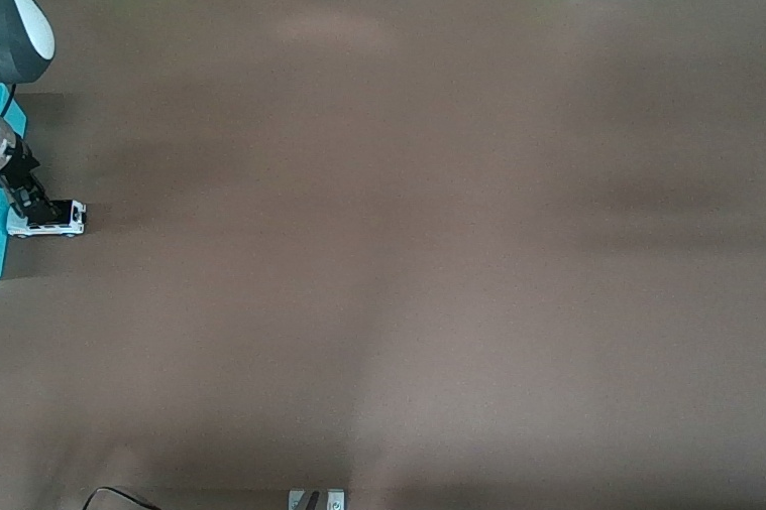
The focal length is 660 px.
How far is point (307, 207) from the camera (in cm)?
110.6
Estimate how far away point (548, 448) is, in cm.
98.2
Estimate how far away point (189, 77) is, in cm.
118.4
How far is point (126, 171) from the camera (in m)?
1.124
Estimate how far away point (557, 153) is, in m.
1.139
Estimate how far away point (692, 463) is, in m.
0.980
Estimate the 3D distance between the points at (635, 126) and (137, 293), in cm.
89.3
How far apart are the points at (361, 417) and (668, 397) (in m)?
0.472
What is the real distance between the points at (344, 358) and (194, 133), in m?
0.464
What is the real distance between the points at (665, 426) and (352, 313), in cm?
50.1
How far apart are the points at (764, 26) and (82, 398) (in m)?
1.357
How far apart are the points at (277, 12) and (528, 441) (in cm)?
84.8
